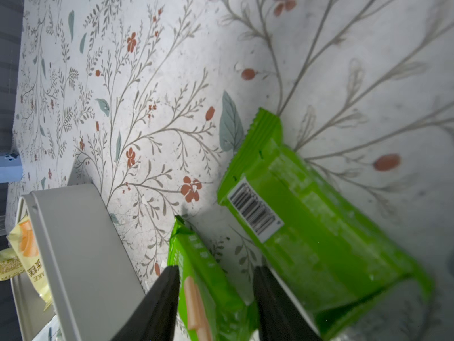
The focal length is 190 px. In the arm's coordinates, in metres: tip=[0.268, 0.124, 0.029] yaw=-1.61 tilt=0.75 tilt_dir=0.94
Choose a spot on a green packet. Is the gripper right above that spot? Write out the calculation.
Green packet: at (338, 263)
Spot straight below the gripper: (241, 257)
Error right in the picture ≈ 0.049 m
Error up in the picture ≈ 0.020 m, ignoring height (the point only appears below the landing spot because of the viewpoint)
Picture right, in the arm's axes = (cos(yaw), sin(yaw)) = (cos(-1.61), sin(-1.61)) = (-0.039, -0.999)
Picture up, in the arm's axes = (-sin(yaw), cos(yaw)) = (0.999, -0.039)
Move = error right * picture right + error up * picture up = 0.049 * (-0.039, -0.999) + 0.020 * (0.999, -0.039) = (0.018, -0.050) m
New position = tip + move = (0.268, 0.124) + (0.018, -0.050) = (0.286, 0.074) m
Length of the move = sqrt(0.018^2 + (-0.050)^2) = 0.053 m
Lined up (within 0.02 m)? 0.053 >= 0.02, so no
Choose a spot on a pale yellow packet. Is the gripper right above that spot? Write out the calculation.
Pale yellow packet: at (4, 265)
Spot straight below the gripper: (241, 257)
Error right in the picture ≈ -0.267 m
Error up in the picture ≈ -0.067 m
Picture right, in the arm's axes = (cos(yaw), sin(yaw)) = (cos(-1.61), sin(-1.61)) = (-0.039, -0.999)
Picture up, in the arm's axes = (-sin(yaw), cos(yaw)) = (0.999, -0.039)
Move = error right * picture right + error up * picture up = -0.267 * (-0.039, -0.999) + (-0.067) * (0.999, -0.039) = (-0.057, 0.269) m
New position = tip + move = (0.268, 0.124) + (-0.057, 0.269) = (0.211, 0.393) m
Length of the move = sqrt((-0.057)^2 + 0.269^2) = 0.275 m
Lined up (within 0.02 m)? 0.275 >= 0.02, so no
